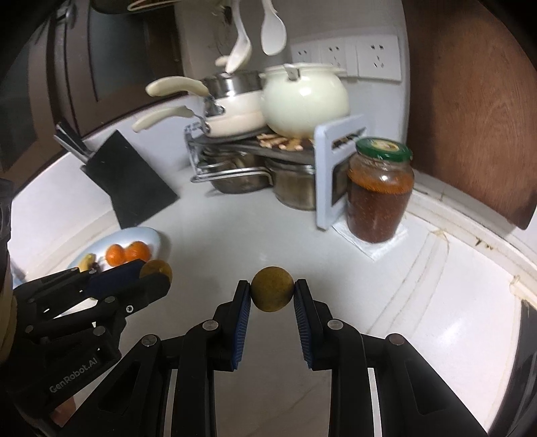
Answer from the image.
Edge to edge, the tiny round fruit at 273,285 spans 2.5 cm.
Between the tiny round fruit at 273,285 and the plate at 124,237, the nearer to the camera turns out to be the tiny round fruit.
